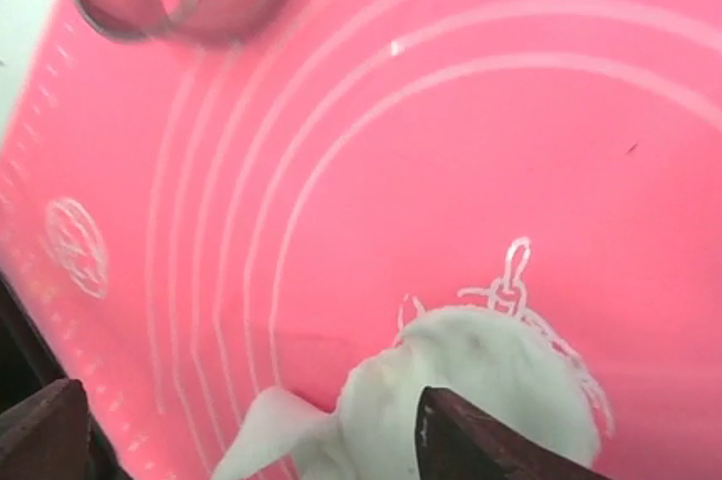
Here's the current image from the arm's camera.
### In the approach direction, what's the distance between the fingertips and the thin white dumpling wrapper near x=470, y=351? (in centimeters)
about 2.9 centimeters

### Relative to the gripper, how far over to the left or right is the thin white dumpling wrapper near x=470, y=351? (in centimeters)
right by 5.6 centimeters

